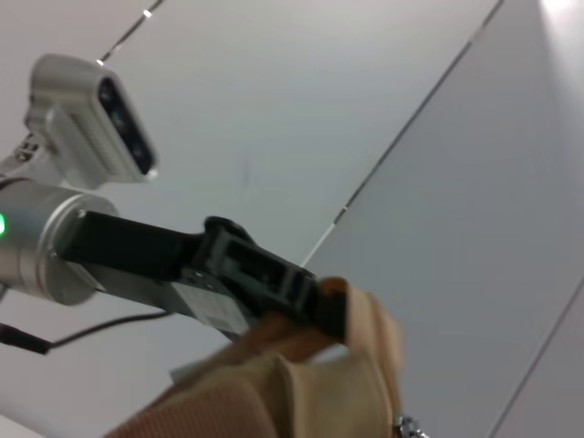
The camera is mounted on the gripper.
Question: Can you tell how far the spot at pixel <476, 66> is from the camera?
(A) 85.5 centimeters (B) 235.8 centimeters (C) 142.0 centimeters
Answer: (A)

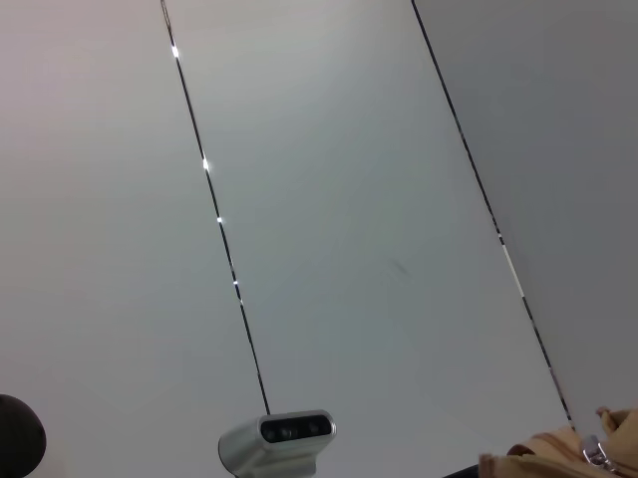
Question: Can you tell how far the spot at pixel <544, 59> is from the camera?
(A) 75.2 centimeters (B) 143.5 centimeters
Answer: (A)

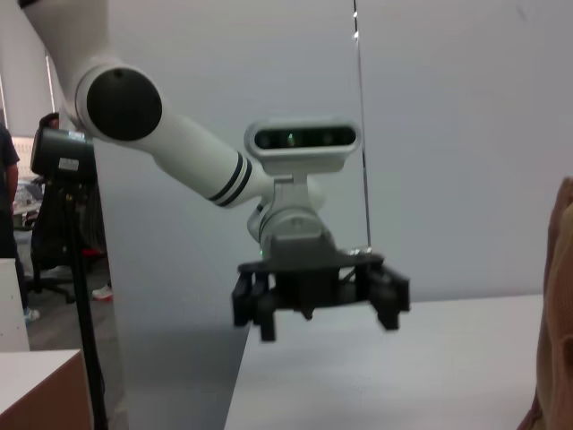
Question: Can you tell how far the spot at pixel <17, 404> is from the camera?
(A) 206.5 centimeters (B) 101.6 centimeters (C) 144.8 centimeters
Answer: (B)

